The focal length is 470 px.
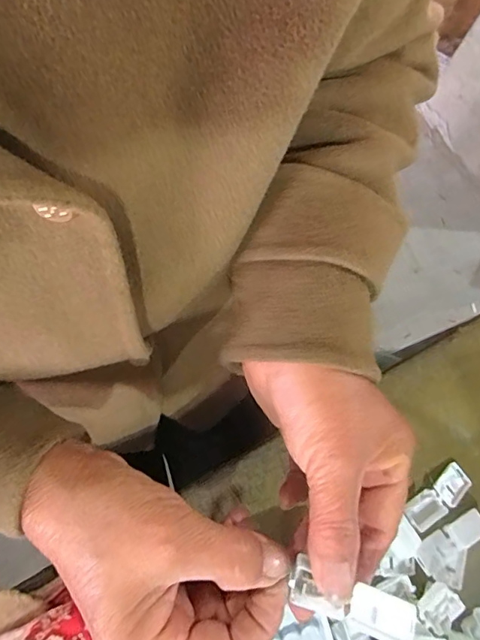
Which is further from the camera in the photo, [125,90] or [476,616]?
[476,616]

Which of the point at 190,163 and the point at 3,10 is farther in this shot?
the point at 190,163

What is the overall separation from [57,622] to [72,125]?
0.957 feet

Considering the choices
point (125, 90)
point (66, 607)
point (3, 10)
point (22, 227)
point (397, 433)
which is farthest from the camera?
point (66, 607)

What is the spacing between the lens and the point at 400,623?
0.675ft

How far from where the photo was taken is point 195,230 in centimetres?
21.6

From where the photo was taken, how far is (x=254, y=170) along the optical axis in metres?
0.201

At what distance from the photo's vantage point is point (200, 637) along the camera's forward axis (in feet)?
0.652

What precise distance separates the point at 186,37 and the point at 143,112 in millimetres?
30

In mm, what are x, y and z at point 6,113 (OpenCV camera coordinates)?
(-72, -64, 142)

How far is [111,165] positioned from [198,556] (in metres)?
0.160

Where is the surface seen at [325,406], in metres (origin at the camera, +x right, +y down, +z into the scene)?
(0.039, 0.039, 0.213)

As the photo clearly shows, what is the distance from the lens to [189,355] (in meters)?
0.383

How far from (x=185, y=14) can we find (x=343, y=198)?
0.382 ft

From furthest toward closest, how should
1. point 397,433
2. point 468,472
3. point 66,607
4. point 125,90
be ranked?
point 468,472, point 66,607, point 397,433, point 125,90

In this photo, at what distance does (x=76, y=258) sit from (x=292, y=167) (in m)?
0.117

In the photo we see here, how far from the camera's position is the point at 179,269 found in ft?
0.742

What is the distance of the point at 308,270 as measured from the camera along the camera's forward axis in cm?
22.3

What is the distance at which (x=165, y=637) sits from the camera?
0.193 metres

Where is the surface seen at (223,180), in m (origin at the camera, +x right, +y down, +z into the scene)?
(-0.007, -0.061, 0.201)

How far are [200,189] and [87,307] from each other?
0.072 m

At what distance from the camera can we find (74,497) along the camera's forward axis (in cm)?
20.3
